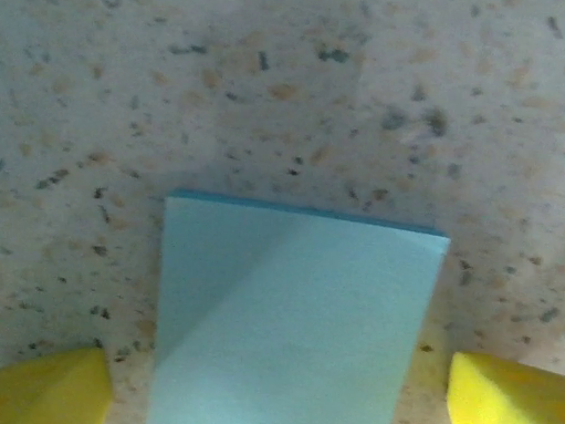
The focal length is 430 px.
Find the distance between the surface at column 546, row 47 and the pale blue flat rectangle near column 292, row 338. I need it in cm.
6.9
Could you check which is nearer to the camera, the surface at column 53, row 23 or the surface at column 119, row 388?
surface at column 53, row 23
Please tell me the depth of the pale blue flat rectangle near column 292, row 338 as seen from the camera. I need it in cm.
8.6
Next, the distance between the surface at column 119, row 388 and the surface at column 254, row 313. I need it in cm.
3.6
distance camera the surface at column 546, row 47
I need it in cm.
7.3
